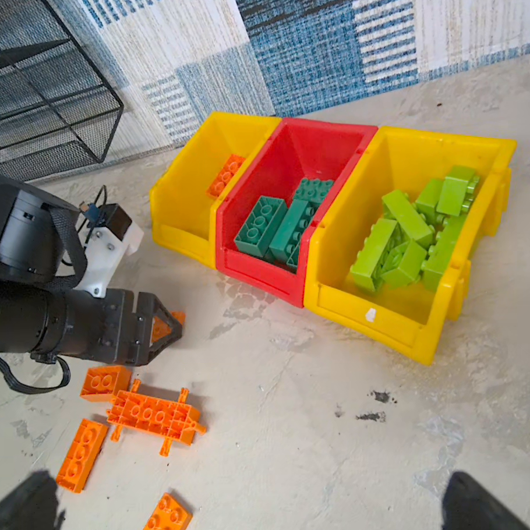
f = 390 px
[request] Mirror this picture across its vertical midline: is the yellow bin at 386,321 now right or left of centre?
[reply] left
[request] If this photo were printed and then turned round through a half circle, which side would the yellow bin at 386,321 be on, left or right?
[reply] left
